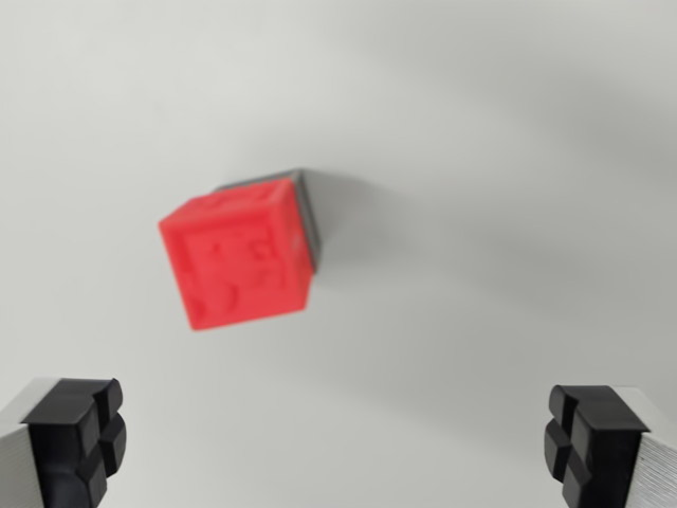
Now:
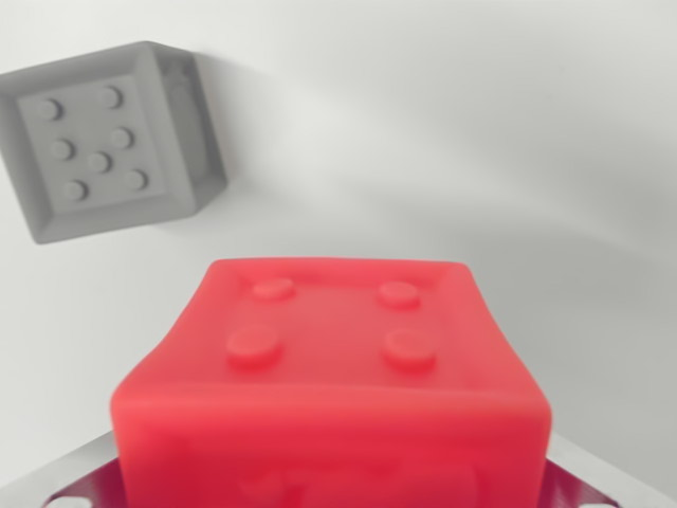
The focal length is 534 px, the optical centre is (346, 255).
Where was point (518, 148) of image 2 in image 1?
[511, 219]
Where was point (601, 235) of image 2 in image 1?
[568, 272]
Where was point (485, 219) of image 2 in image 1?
[490, 264]
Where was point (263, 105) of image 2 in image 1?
[346, 197]
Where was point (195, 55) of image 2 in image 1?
[305, 173]
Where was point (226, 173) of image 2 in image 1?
[322, 239]
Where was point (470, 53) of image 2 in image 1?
[477, 162]
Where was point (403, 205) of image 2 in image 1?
[436, 256]
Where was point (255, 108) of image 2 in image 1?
[341, 199]
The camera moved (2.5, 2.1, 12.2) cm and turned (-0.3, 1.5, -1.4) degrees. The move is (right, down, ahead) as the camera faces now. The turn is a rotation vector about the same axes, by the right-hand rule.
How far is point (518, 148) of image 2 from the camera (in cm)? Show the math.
Match in image 1: (511, 219)
Lens distortion: small
With the camera's turn undone = (511, 219) rotated by (0.3, -1.5, 1.4) degrees = (497, 220)
Shift in y = 220 - 148 = 72 px
Pixels from centre = 220 - 255 = -35 px
Depth = (focal length × move down - pixels from centre × move ahead) / shift = (534 × 2.1 - (-35) × 12.2) / 72 = (1121.4 - (-427)) / 72 = 1548.4 / 72 = 21.5 cm
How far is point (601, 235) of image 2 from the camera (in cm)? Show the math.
Match in image 1: (568, 272)
Lens distortion: small
With the camera's turn undone = (568, 272) rotated by (0.3, -1.5, 1.4) degrees = (551, 274)
Shift in x = 551 - 601 = -50 px
Pixels from centre = 551 - 346 = 205 px
Depth = (focal length × move right - pixels from centre × move ahead) / shift = (534 × 2.5 - 205 × 12.2) / (-50) = (1335 - 2501) / (-50) = -1166 / (-50) = 23.3 cm
